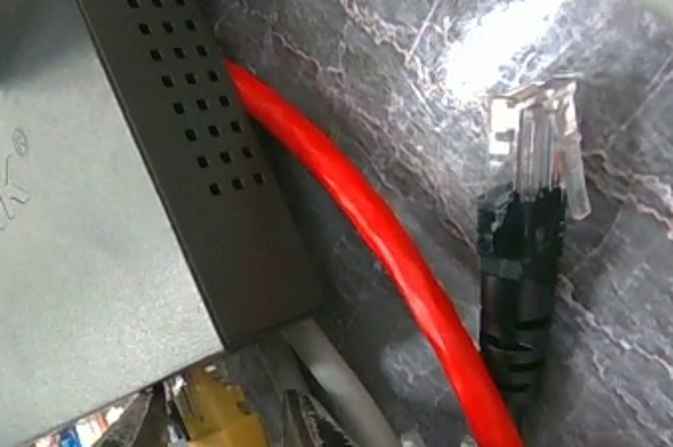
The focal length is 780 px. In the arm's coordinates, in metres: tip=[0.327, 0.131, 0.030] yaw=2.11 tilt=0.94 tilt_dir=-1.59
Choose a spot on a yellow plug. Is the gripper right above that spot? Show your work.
Yellow plug: at (226, 434)
Going straight down, the gripper lands at: (235, 410)
Offset right in the image ≈ -0.001 m
Offset up in the image ≈ -0.006 m
Image right, in the arm's axes = (cos(yaw), sin(yaw)) = (cos(2.11), sin(2.11)) = (-0.513, 0.858)
Image up, in the arm's axes = (-sin(yaw), cos(yaw)) = (-0.858, -0.513)
Move = offset right × image right + offset up × image up = -0.001 × (-0.513, 0.858) + (-0.006) × (-0.858, -0.513) = (0.006, 0.002) m
Goal = tip + move = (0.327, 0.131) + (0.006, 0.002) = (0.333, 0.133) m
Length of the move = √(0.006² + 0.002²) = 0.006 m
Lined up (within 0.02 m)? 0.006 < 0.02, so yes
